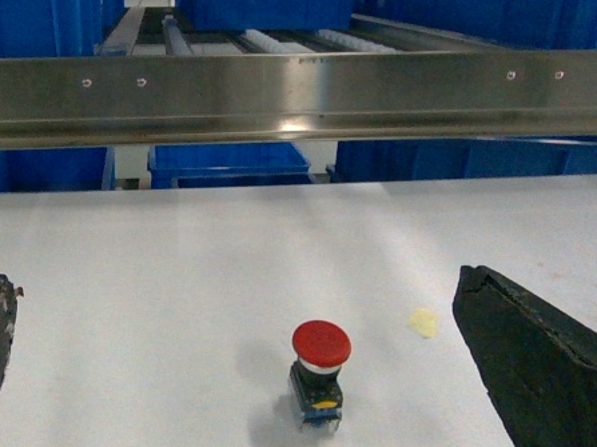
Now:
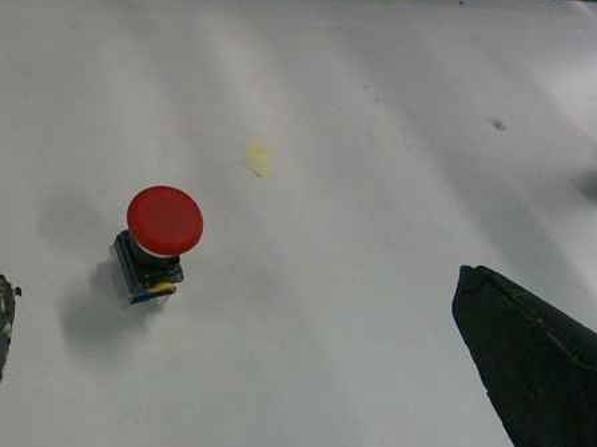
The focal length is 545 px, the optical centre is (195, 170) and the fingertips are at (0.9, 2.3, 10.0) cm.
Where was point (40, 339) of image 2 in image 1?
[233, 446]
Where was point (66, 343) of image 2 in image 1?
out of view
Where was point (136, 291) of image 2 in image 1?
[306, 409]
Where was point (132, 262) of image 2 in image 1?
[302, 384]
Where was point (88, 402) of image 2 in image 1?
out of view
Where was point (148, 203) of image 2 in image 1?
[308, 330]
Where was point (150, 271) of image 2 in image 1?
[315, 390]
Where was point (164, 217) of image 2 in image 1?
[320, 339]
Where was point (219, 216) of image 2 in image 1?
[386, 368]
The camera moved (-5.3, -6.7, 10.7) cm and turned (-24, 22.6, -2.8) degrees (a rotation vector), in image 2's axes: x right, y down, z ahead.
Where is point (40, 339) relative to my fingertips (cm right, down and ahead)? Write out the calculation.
Same point in image 1: (233, 446)
Lens distortion: small
Without the rotation = (233, 446) rotated by (24, -22.6, 2.8) degrees = (9, 198)
Shift in y = 198 - 339 = -141 px
Pixels from centre = 198 - 170 = 28 px
Depth = (focal length * move down - pixels from centre * move ahead) / shift = (545 * (-6.7) - 28 * 10.7) / (-141) = (-3651.5 - 299.6) / (-141) = -3951.1 / (-141) = 28.0 cm
Right of the camera = (x - centre x) * depth / focal length = (40 - 195) * 28.0 / 545 = -8.0 cm
Down from the camera = (y - centre y) * depth / focal length = (339 - 170) * 28.0 / 545 = 8.7 cm
Offset = (right, down, depth) - fingertips = (-8.0, 8.7, 28.0) - (0.9, 2.3, 10.0) = (-8.9, 6.4, 18.0) cm
Would the fingertips close on that exact spot? no
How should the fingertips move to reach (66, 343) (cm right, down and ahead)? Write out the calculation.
Same point in image 1: out of view, so can't triangulate
Depth by eye: about 28.6 cm
Right of the camera = (x - centre x) * depth / focal length = (66 - 195) * 28.6 / 545 = -6.8 cm
Down from the camera = (y - centre y) * depth / focal length = (343 - 170) * 28.6 / 545 = 9.1 cm
Offset = (right, down, depth) - fingertips = (-6.8, 9.1, 28.6) - (0.9, 2.3, 10.0) = (-7.7, 6.8, 18.6) cm
Would the fingertips close on that exact spot? no
